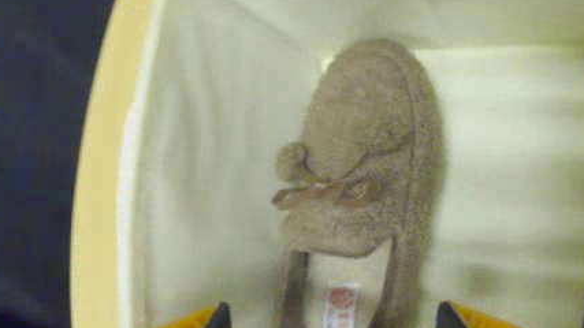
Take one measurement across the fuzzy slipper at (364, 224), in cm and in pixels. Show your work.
Real size ≈ 7.9 cm
Edges: (285, 216), (427, 232)
Size in pixels = sqrt((427 - 285)^2 + (232 - 216)^2) = 143 px
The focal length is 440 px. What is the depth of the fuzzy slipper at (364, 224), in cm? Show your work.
Depth = focal length * real size / size in pixels = 440 * 7.9 / 143 = 24.3 cm
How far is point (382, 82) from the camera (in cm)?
24.4
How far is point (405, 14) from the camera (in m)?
0.241
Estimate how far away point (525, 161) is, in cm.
25.8
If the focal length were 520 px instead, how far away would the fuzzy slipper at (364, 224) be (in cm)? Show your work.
Depth = focal length * real size / size in pixels = 520 * 7.9 / 143 = 28.7 cm
